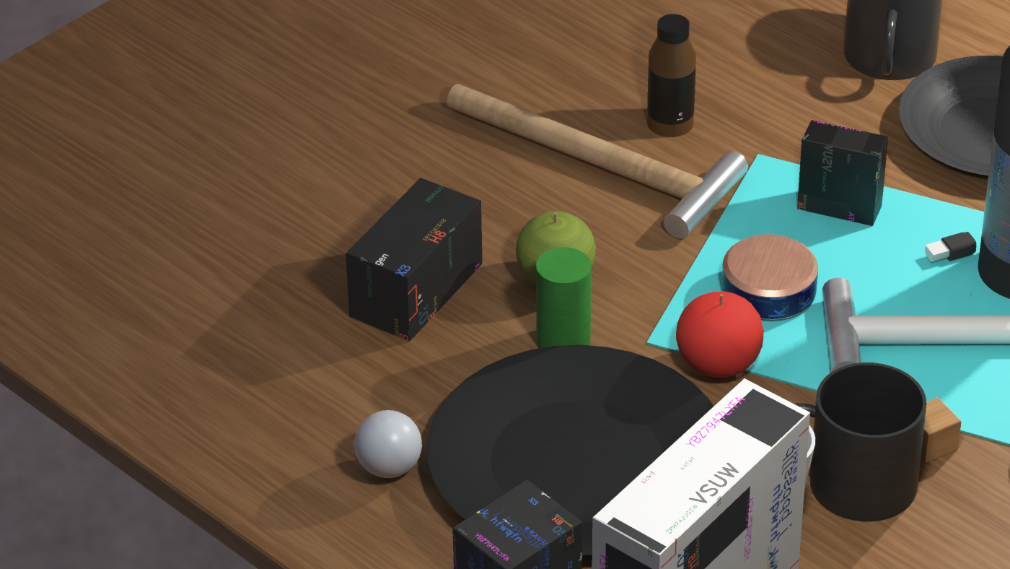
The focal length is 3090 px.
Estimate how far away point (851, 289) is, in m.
2.744
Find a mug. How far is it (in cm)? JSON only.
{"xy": [867, 441], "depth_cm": 249.8}
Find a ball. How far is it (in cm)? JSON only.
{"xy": [388, 444], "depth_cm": 256.4}
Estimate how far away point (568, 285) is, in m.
2.655
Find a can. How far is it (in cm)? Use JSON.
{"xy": [771, 275], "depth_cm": 273.6}
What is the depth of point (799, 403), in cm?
254.3
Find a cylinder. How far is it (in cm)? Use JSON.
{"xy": [563, 297], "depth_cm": 266.4}
